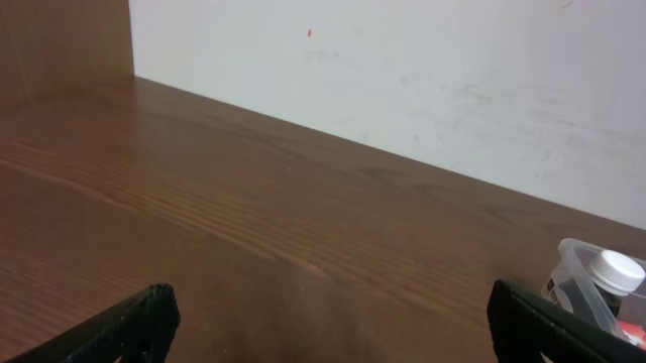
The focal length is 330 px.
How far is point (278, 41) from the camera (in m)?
0.580
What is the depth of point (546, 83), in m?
0.506
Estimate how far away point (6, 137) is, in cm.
41.0
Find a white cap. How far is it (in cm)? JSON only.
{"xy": [618, 272], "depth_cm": 24.4}
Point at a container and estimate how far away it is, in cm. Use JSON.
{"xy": [579, 252], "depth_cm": 28.2}
